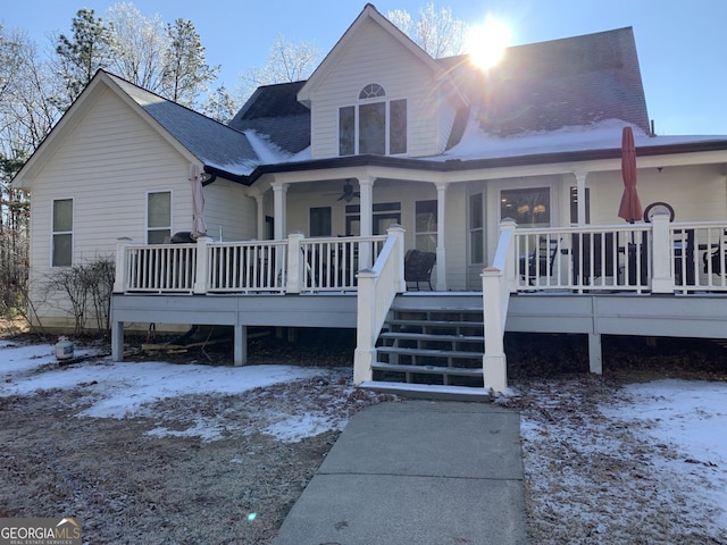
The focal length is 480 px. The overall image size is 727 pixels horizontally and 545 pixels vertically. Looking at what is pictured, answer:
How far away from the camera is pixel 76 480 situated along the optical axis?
3570mm

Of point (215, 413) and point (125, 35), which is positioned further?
point (125, 35)

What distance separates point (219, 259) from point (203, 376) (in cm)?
202

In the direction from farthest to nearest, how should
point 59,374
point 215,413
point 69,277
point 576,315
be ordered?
point 69,277, point 59,374, point 576,315, point 215,413

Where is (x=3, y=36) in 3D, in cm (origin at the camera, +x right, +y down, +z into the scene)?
(-1610, -1056, 2152)

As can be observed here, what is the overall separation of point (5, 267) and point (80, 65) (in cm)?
1043

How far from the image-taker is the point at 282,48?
25.8 metres

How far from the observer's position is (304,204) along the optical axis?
37.8ft

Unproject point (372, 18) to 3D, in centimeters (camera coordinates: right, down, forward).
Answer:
(18, -548, 1037)

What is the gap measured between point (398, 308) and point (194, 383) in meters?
2.96

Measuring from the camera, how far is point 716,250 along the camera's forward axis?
7.09 meters

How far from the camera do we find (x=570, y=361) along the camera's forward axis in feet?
22.2

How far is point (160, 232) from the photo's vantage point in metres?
10.6

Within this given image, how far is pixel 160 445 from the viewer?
4.28 metres

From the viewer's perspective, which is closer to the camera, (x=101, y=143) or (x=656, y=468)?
(x=656, y=468)

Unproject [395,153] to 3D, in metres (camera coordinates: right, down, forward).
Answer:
(0.70, -2.58, 10.45)

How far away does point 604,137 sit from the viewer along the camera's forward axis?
9.41 m

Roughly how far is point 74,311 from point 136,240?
2426 mm

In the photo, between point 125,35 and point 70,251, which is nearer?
point 70,251

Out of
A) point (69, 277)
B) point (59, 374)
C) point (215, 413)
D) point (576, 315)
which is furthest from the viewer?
point (69, 277)

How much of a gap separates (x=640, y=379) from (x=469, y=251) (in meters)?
4.76

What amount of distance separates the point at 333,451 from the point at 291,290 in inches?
146

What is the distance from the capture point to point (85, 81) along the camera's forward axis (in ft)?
71.8
